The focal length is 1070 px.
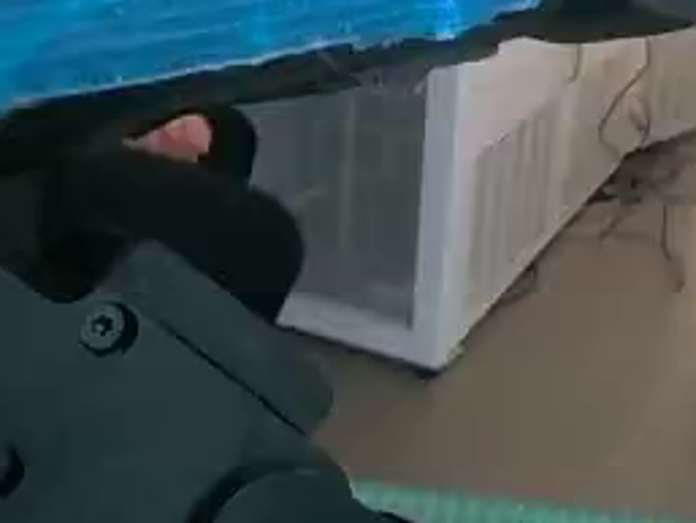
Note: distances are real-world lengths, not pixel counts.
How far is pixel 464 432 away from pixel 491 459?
3.09 inches

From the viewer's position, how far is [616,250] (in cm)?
242.7

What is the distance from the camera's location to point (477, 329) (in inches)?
80.98

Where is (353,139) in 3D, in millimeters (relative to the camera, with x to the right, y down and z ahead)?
(14, -223, 1963)

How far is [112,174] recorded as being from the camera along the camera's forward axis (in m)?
1.21

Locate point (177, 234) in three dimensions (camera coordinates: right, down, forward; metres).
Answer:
(-0.181, -0.031, 1.218)

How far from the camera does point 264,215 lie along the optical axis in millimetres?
1257

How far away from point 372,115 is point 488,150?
21.8 cm

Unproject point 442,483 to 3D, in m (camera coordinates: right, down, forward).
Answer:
(0.146, 0.335, 1.623)

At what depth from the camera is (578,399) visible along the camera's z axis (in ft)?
6.05

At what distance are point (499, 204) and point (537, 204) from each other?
24.5 centimetres

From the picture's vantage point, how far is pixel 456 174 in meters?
1.81

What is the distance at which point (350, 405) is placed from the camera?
5.934 ft

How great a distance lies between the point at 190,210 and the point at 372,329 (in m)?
0.79

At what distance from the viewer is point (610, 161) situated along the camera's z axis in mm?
2737

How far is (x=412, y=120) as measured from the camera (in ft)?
6.02
